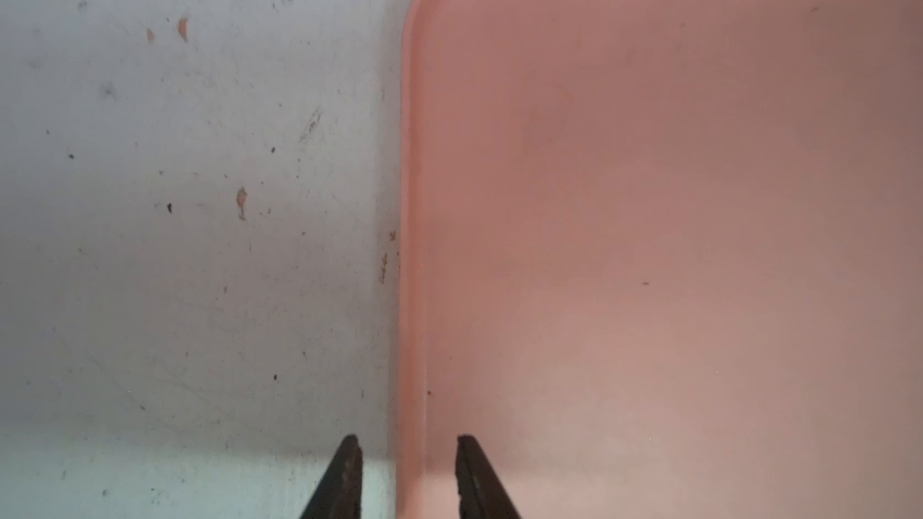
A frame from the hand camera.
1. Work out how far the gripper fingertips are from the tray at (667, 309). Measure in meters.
0.097 meters
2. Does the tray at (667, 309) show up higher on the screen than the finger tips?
yes
